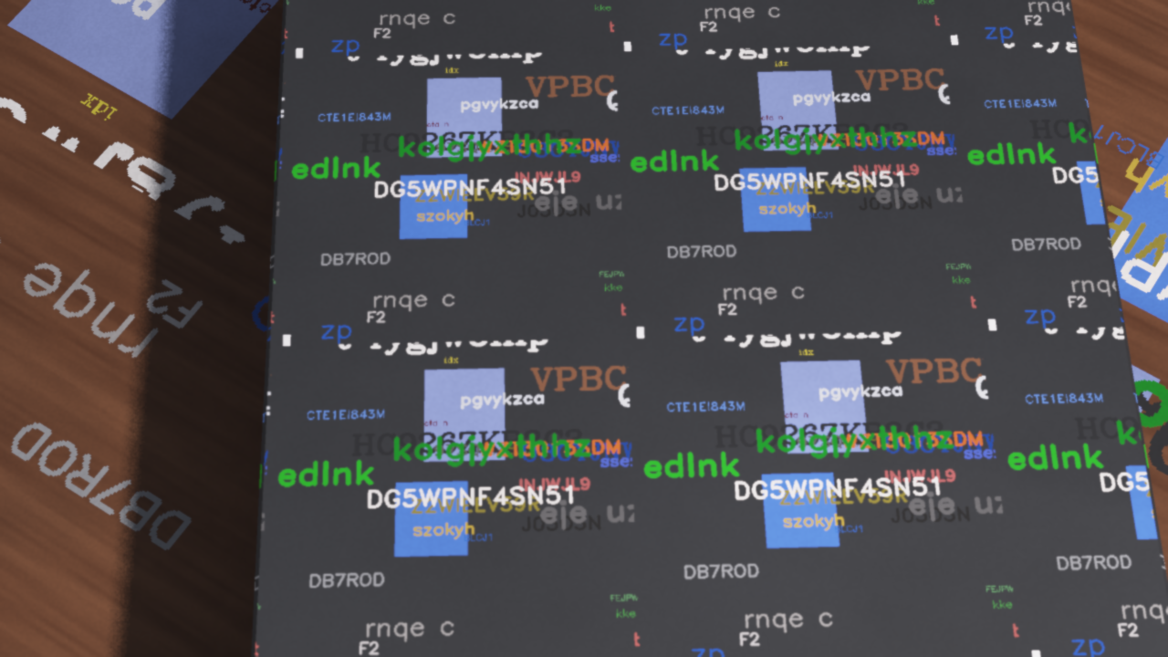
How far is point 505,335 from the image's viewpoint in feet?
1.373

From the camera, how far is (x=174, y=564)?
18.23 inches

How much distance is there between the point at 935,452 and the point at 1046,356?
0.097ft

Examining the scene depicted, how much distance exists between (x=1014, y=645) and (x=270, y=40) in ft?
0.782

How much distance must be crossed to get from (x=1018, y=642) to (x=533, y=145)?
0.440 feet

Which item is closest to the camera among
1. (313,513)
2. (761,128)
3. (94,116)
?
(313,513)

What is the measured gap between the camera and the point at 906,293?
42.3 cm

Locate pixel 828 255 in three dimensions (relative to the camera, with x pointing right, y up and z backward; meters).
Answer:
(0.047, 0.014, -0.427)

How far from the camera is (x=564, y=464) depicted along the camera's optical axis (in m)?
0.405

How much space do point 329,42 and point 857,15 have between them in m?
0.107

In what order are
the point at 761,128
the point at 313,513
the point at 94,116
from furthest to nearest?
1. the point at 94,116
2. the point at 761,128
3. the point at 313,513

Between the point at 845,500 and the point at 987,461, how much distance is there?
0.090 feet

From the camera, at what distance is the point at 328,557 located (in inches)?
15.60

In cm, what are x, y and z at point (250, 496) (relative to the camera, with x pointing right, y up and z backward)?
(-7.0, -3.5, -47.1)

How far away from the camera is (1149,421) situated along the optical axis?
1.575ft

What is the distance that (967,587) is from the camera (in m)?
0.394

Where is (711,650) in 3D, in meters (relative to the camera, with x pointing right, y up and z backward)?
(0.022, -0.056, -0.388)

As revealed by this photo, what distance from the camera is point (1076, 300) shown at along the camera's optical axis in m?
0.422

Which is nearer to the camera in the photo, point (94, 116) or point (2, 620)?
point (2, 620)

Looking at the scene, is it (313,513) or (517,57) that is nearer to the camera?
(313,513)

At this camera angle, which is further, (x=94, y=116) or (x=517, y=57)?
(x=94, y=116)

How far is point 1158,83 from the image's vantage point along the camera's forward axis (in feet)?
1.717

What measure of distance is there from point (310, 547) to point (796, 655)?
0.088 meters
